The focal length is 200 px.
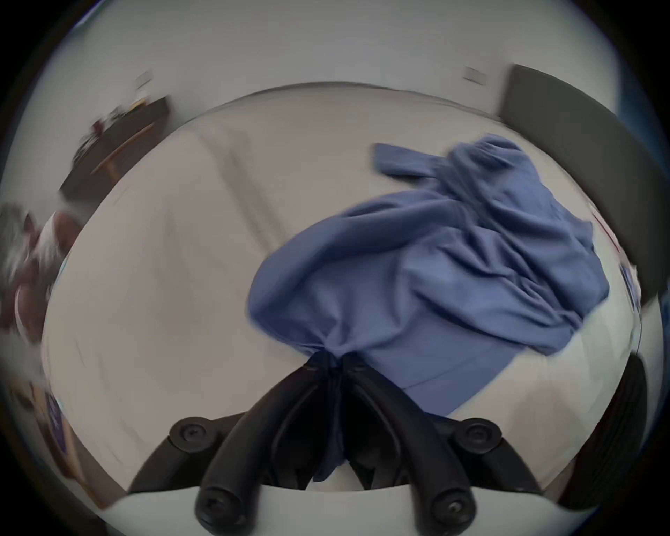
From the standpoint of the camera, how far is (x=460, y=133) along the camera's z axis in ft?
1.18

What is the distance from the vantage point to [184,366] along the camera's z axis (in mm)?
104

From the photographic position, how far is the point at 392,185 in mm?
204

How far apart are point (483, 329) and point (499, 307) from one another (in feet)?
0.08

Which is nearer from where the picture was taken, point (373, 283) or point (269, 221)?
point (373, 283)

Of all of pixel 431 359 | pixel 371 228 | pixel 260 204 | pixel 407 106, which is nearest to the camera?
pixel 431 359

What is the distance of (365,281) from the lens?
0.13 metres

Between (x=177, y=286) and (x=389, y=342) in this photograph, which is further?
(x=177, y=286)

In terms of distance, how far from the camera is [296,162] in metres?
0.24

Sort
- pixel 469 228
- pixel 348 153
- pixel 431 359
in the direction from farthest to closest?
pixel 348 153 > pixel 469 228 > pixel 431 359

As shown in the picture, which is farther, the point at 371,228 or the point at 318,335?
the point at 371,228

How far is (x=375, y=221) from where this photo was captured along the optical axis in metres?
0.13

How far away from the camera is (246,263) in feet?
0.49

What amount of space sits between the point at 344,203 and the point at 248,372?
0.16 meters

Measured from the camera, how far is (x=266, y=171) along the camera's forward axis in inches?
9.00

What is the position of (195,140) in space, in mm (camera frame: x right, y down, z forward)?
(-396, -364, 388)

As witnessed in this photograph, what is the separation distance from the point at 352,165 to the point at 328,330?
207mm

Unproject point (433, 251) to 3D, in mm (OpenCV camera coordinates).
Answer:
(77, -14, 142)

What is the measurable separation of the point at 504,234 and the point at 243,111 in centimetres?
84.3

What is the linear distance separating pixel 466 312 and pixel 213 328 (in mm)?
176

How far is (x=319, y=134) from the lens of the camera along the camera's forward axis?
0.982ft

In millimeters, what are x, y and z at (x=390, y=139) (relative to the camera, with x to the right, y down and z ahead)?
(95, -225, 287)

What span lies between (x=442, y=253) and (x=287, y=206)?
147 mm
